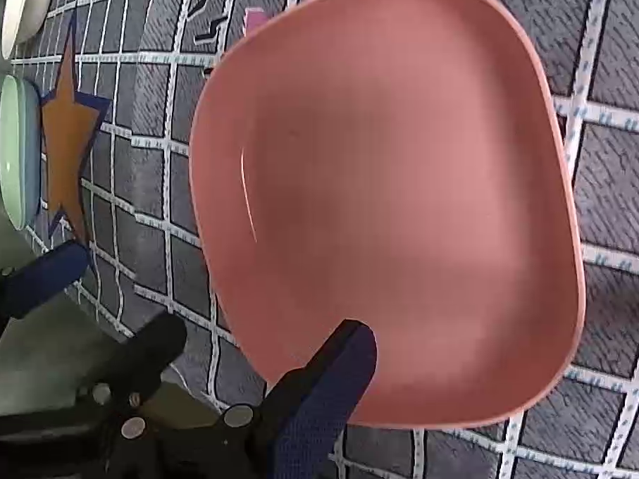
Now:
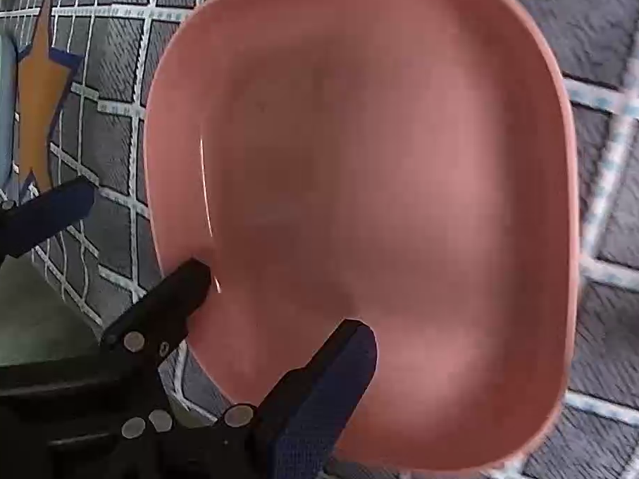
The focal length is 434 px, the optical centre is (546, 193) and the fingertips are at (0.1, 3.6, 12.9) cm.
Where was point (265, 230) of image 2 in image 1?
[304, 247]
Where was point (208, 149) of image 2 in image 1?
[249, 174]
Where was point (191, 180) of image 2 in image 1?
[236, 202]
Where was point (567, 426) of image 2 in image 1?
[555, 394]
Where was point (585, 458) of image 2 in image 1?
[574, 424]
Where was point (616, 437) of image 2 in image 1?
[599, 403]
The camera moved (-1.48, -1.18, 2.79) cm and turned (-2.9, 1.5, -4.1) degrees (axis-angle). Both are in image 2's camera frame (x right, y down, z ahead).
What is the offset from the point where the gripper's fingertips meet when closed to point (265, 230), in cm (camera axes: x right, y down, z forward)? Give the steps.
Same point in image 1: (304, 247)
Lens distortion: too large to triangulate
Depth by eye ≈ 14.1 cm
Right of the camera ≈ -10.8 cm
Down from the camera ≈ 1.4 cm
Offset = (right, down, depth) − fingertips = (-10.8, 1.4, 14.1) − (0.1, 3.6, 12.9) = (-10.9, -2.2, 1.2) cm
Is that point where the fingertips would close? no
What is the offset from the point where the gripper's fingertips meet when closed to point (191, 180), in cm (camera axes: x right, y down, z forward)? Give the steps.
Same point in image 1: (236, 202)
Lens distortion: too large to triangulate
Depth by eye ≈ 13.5 cm
Right of the camera ≈ -14.7 cm
Down from the camera ≈ -0.5 cm
Offset = (right, down, depth) − fingertips = (-14.7, -0.5, 13.5) − (0.1, 3.6, 12.9) = (-14.8, -4.1, 0.6) cm
Is that point where the fingertips would close? no
